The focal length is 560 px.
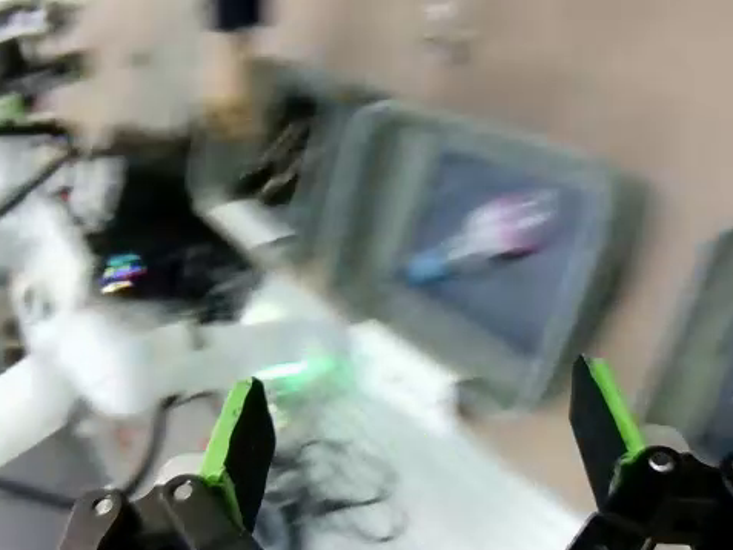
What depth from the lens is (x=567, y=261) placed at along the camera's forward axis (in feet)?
1.64

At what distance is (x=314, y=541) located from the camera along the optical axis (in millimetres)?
929

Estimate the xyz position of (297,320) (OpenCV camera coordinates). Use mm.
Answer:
(-122, 80, 979)

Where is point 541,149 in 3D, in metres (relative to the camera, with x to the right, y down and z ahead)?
(0.137, -0.098, 0.419)

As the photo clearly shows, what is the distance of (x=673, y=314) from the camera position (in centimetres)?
43.0

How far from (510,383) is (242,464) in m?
0.44

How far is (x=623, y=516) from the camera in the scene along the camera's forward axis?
0.280 ft

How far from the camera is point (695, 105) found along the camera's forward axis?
1.374ft

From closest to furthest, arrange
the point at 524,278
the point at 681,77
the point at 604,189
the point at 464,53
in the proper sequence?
the point at 604,189, the point at 681,77, the point at 524,278, the point at 464,53

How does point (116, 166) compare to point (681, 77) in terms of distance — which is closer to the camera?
point (681, 77)

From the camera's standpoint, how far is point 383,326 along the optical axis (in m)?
0.59

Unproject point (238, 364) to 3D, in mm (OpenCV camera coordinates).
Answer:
(-210, 148, 901)

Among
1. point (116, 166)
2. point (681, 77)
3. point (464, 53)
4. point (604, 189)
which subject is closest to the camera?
point (604, 189)

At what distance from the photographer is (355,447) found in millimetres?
876

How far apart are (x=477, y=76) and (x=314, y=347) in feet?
1.79

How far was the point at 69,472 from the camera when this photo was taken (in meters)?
3.31

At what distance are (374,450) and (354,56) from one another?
0.59 metres

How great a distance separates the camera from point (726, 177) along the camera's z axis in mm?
399

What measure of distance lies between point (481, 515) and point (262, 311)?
55.9 centimetres

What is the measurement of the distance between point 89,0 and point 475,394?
8.001 feet

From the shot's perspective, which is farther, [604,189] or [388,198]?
[388,198]

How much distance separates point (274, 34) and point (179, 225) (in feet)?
4.02

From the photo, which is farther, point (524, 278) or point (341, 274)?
point (341, 274)
